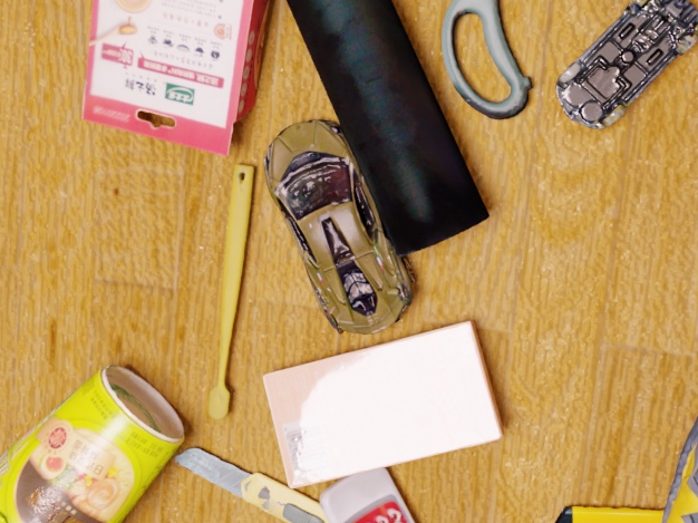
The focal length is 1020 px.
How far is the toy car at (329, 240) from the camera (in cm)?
71.7
